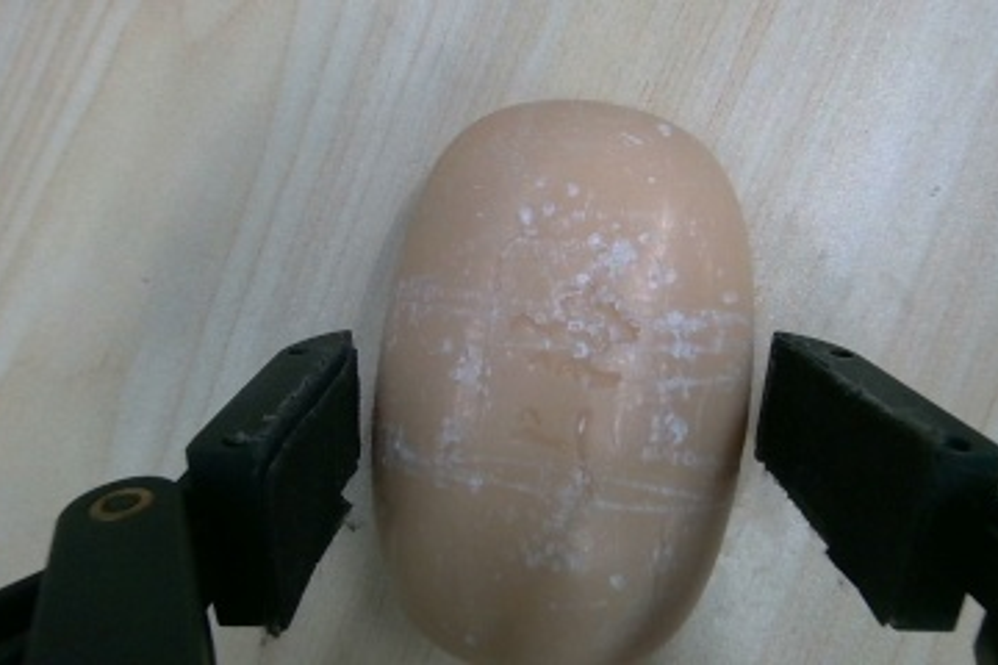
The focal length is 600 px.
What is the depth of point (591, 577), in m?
0.085
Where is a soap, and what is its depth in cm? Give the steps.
Position in the image: (566, 367)
Edge pixels: (379, 373), (747, 393)
Size in the image = √((747 - 379)² + (393 - 373)²) = 369 px
Physical size ≈ 4.8 cm
Depth = focal length · physical size / size in the image = 600 · 4.8 / 369 = 7.8 cm
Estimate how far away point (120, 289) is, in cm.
11.5
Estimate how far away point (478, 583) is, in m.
0.087
